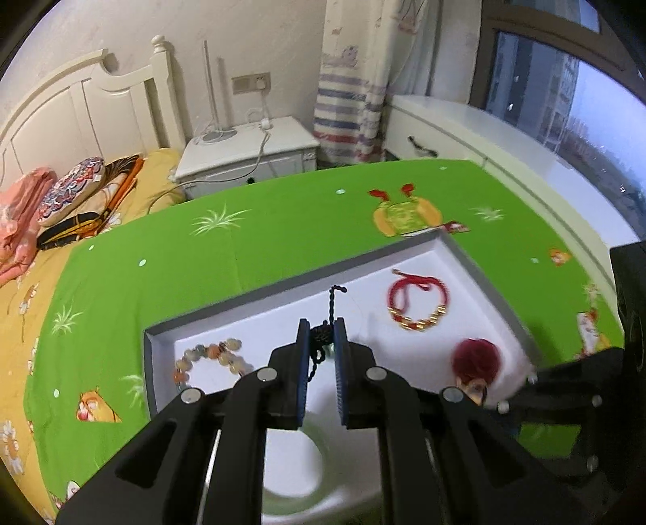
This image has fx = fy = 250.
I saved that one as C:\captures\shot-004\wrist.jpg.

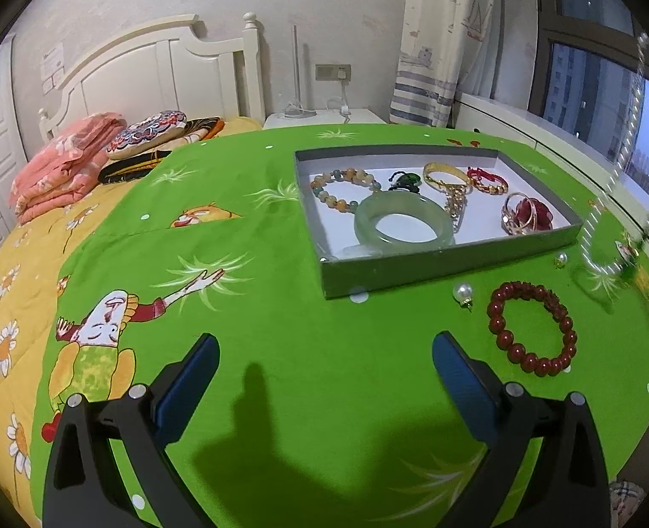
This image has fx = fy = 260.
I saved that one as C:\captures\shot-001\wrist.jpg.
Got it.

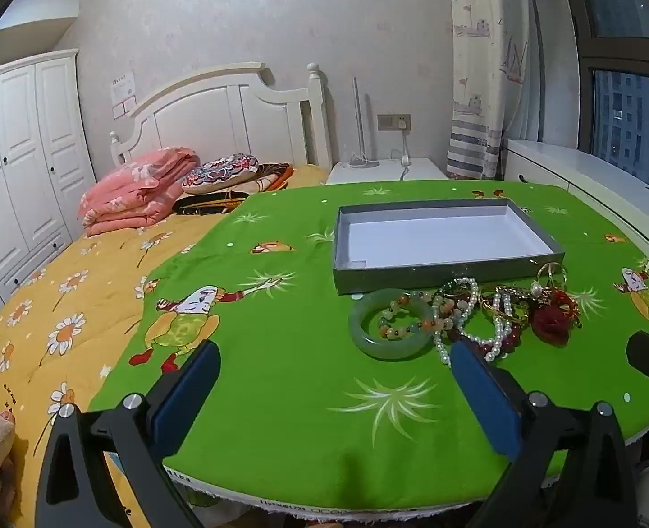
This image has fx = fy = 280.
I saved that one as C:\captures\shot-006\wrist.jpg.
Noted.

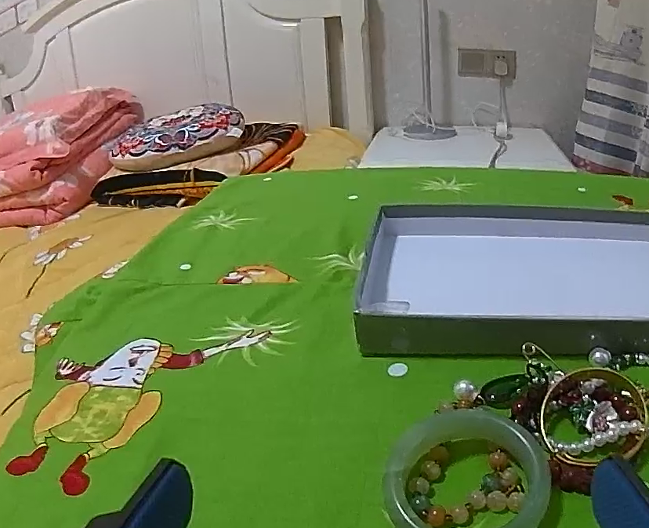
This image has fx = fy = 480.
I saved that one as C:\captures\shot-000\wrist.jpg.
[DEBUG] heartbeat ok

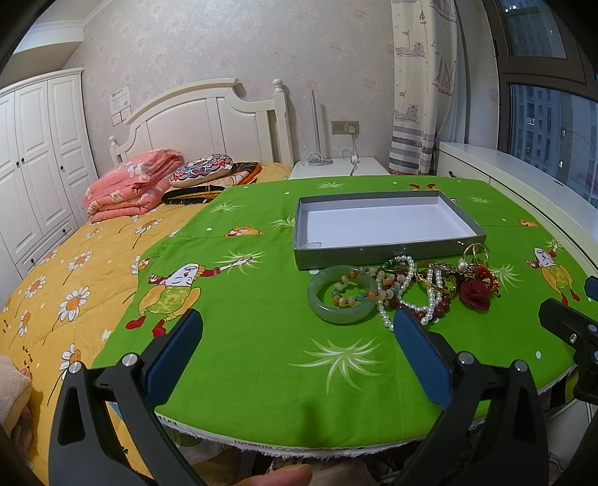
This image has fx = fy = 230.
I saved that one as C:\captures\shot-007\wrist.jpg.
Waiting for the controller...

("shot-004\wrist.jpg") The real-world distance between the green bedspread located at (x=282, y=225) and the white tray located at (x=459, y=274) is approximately 7.9 inches.
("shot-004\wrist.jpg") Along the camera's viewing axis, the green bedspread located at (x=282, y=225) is 11.2 inches out.
